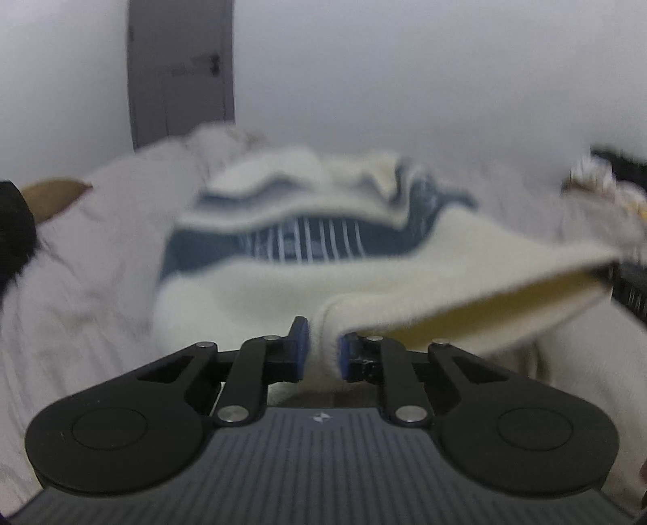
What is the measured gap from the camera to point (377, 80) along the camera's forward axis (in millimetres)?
995

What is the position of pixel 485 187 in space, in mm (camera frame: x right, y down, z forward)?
(310, -144, 528)

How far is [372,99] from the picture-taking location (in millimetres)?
1044

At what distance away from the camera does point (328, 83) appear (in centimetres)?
106.2

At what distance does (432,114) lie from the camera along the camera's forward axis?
100.2 cm

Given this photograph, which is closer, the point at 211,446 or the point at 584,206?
the point at 211,446

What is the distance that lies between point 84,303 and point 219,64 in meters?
1.333

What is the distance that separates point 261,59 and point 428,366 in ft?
4.469

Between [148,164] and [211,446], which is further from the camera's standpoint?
[148,164]

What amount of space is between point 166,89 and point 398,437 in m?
1.793

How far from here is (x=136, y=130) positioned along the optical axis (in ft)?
4.966

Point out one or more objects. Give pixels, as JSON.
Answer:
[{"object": "cream sweater", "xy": [283, 291]}]

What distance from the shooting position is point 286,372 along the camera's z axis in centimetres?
8.7

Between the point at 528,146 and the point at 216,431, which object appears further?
the point at 528,146

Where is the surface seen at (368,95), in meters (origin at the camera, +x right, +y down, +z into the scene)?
(0.166, -0.634, 1.040)

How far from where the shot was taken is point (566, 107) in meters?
0.777

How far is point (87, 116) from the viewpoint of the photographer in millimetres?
1165

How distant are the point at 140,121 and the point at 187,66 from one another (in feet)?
1.734
